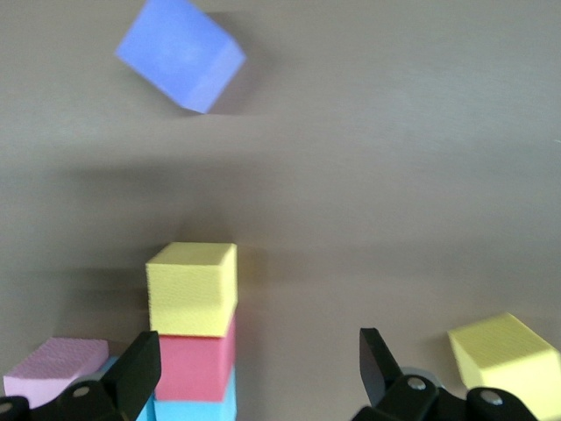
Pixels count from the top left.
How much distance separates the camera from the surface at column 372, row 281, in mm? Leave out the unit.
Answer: 323
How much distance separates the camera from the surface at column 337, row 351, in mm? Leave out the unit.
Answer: 338
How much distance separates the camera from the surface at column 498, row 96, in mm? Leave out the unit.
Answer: 286
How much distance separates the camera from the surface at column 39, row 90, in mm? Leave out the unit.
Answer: 300
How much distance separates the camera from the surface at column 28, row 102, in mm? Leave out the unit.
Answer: 302
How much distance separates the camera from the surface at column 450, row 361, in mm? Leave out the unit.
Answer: 335
